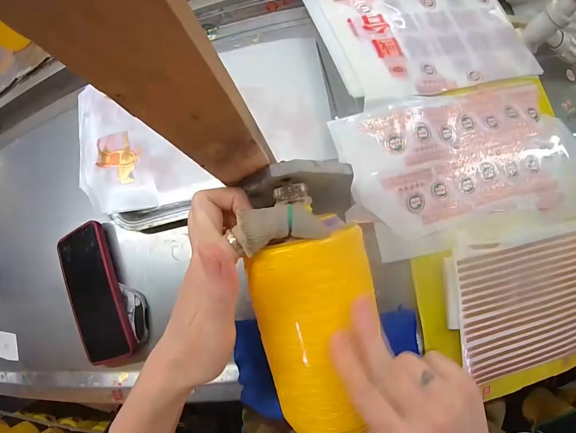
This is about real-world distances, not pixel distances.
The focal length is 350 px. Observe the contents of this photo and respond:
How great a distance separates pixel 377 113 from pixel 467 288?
0.20m

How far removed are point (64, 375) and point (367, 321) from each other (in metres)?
0.43

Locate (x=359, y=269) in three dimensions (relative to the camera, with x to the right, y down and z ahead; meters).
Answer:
(0.047, 0.034, 0.224)

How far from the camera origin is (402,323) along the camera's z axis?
34.5 centimetres

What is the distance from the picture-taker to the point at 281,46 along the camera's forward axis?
0.38m

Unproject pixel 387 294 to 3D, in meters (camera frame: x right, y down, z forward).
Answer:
(0.103, 0.078, 0.342)

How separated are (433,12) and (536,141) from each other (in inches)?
7.93

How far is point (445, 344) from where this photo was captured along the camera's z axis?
0.32m

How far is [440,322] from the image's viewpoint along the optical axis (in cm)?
32.2

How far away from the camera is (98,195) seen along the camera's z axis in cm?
37.8

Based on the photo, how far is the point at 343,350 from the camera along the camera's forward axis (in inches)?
8.13

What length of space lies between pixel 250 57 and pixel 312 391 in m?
0.35

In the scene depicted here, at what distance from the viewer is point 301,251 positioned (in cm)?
21.7

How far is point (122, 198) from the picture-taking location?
1.234 feet

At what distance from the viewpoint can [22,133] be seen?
1.479 feet

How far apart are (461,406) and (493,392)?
7.14 inches

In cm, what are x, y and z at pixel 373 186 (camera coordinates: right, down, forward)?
(8.4, -3.1, 33.7)
